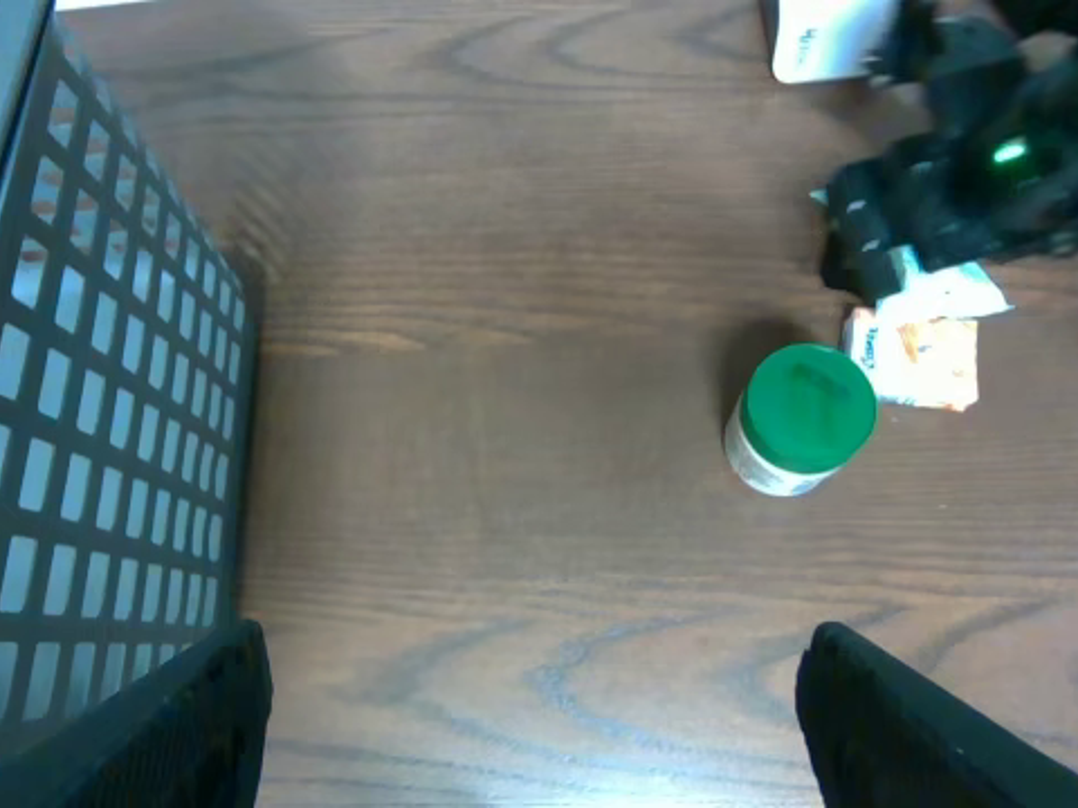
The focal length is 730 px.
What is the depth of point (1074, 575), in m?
0.42
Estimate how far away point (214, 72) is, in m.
0.59
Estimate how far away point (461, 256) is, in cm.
51.5
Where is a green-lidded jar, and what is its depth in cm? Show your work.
Pixel: (805, 416)
Opposite edges: (753, 376), (842, 465)
Size in the image = √((842 − 753)² + (465 − 376)²) = 126 px
Actual size ≈ 6.2 cm
Distance = focal length × actual size ÷ size in the image = 730 × 6.2 ÷ 126 = 35.9 cm
